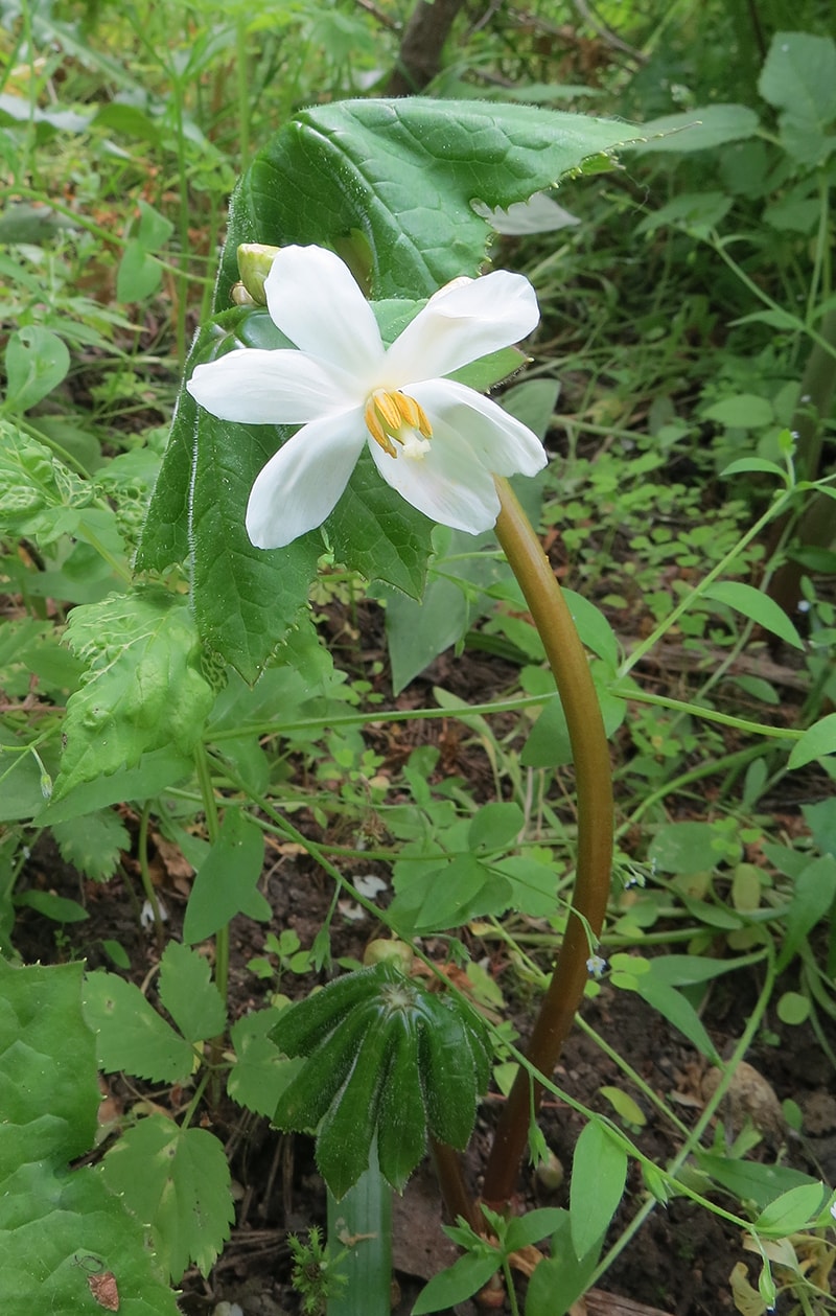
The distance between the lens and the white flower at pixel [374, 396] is 272 mm.
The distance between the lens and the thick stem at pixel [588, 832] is 355 mm.
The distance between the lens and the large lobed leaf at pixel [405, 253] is 292 mm.
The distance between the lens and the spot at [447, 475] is 283 mm.
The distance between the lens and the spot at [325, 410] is 271 mm.
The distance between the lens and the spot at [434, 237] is 291 mm.
